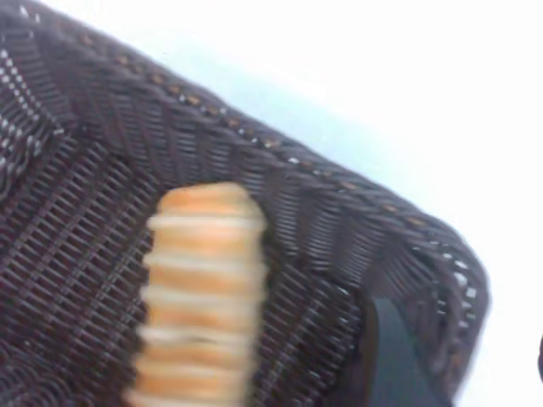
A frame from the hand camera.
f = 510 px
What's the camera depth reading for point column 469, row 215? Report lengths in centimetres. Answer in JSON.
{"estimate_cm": 32.8}
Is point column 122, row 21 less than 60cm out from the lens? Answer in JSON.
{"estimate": true}
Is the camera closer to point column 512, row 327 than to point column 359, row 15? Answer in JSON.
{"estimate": true}
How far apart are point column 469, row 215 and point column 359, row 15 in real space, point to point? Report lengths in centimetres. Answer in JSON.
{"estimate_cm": 16.3}
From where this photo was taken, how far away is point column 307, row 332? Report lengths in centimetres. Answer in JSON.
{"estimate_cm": 30.7}
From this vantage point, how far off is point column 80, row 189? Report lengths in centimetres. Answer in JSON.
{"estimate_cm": 33.8}
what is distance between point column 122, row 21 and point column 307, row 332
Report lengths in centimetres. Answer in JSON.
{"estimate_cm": 25.6}
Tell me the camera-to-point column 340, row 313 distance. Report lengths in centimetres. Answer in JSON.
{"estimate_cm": 30.9}
